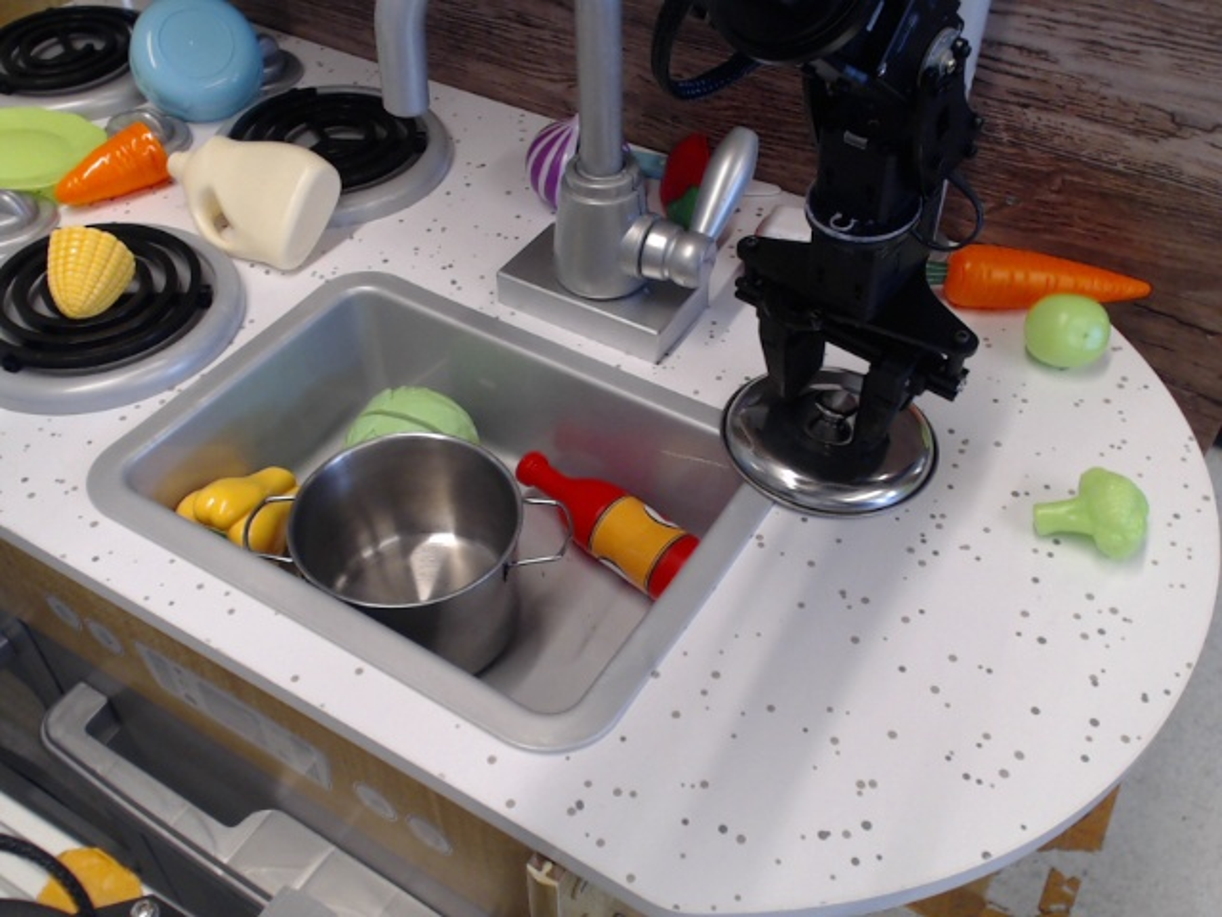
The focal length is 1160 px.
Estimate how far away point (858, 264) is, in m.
0.416
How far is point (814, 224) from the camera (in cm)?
40.7
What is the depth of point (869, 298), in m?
0.424
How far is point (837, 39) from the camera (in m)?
0.286
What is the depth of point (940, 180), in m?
0.392
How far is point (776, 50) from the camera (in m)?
0.298
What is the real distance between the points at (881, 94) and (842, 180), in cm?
6.1
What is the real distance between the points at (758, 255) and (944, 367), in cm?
8.4
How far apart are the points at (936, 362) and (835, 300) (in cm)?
4.6
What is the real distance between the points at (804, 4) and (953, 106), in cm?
11.0
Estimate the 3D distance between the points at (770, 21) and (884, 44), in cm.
5.2
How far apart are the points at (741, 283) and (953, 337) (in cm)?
9.2
